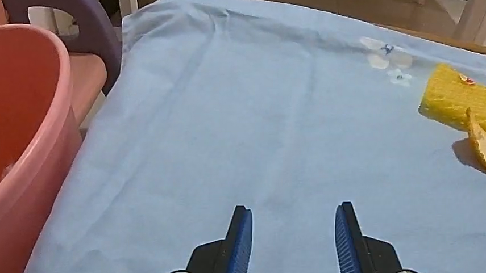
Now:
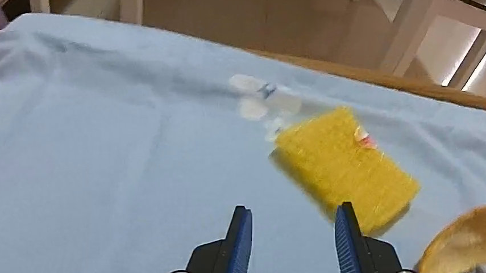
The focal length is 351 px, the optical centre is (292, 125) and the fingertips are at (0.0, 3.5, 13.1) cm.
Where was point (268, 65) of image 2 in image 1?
[383, 32]
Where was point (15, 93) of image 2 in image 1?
[182, 47]
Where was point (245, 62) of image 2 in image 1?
[366, 28]
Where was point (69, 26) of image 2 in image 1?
[219, 0]
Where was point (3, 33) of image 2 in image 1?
[154, 6]
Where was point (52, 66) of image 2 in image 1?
[212, 28]
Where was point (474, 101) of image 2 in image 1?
out of view
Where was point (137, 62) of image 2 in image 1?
[284, 25]
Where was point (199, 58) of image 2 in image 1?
[332, 25]
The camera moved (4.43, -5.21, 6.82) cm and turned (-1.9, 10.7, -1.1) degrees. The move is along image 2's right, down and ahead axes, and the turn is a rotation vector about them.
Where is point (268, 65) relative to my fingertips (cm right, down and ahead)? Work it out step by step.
Match in image 1: (383, 32)
Lens distortion: too large to triangulate
Depth ≈ 24.6 cm
Right of the camera ≈ -1.8 cm
Down from the camera ≈ -4.3 cm
From the fingertips = (right, down, depth) - fingertips = (-1.8, -4.3, 24.6) - (0.0, 3.5, 13.1) = (-1.8, -7.8, 11.5) cm
If I closed now, would that point be between the fingertips? no
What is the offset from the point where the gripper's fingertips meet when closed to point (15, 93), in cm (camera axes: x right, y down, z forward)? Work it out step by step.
Match in image 1: (182, 47)
Lens distortion: too large to triangulate
Depth ≈ 17.1 cm
Right of the camera ≈ -17.8 cm
Down from the camera ≈ -2.1 cm
From the fingertips = (right, down, depth) - fingertips = (-17.8, -2.1, 17.1) - (0.0, 3.5, 13.1) = (-17.8, -5.6, 4.0) cm
If I closed now, would that point be between the fingertips? no
